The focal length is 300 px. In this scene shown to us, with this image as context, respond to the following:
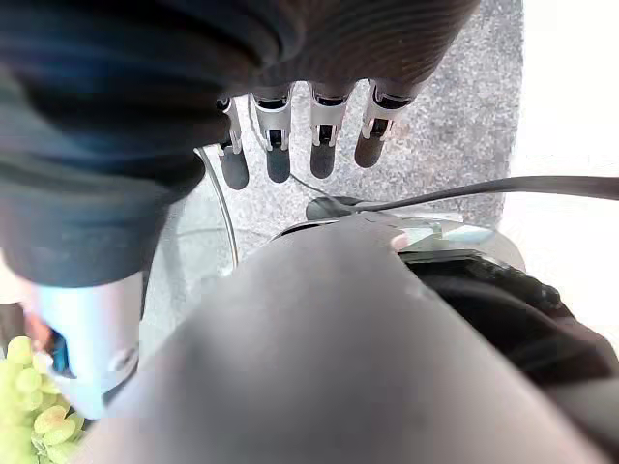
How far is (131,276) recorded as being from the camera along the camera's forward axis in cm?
6.4

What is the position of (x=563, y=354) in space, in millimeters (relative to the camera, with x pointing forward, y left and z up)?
(103, -91, -36)

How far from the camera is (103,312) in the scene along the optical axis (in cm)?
6.3

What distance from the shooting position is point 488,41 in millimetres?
589

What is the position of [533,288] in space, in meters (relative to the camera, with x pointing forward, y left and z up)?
(0.139, -0.108, -0.018)

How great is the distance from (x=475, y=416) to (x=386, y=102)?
0.108m

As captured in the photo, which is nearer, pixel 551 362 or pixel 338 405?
pixel 338 405

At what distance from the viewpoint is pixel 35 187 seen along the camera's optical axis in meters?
0.045

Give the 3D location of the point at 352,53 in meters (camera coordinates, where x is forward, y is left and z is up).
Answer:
(0.074, -0.014, 0.047)

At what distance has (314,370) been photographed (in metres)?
0.073

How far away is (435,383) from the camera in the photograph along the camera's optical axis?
2.89 inches

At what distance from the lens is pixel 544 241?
25.08 inches

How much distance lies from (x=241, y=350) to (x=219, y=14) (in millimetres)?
69

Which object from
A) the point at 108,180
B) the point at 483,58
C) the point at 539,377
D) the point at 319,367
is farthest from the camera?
the point at 483,58

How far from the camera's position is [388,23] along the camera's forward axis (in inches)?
2.60

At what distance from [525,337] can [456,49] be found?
686mm

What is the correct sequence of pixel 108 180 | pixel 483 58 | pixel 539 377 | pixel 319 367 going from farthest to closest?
pixel 483 58
pixel 539 377
pixel 319 367
pixel 108 180

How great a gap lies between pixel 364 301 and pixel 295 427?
5.1 cm

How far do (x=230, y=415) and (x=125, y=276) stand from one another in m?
0.036

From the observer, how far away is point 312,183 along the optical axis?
0.678 meters

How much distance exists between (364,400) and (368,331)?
24mm

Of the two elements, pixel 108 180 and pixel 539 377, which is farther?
pixel 539 377

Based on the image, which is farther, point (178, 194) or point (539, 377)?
point (539, 377)
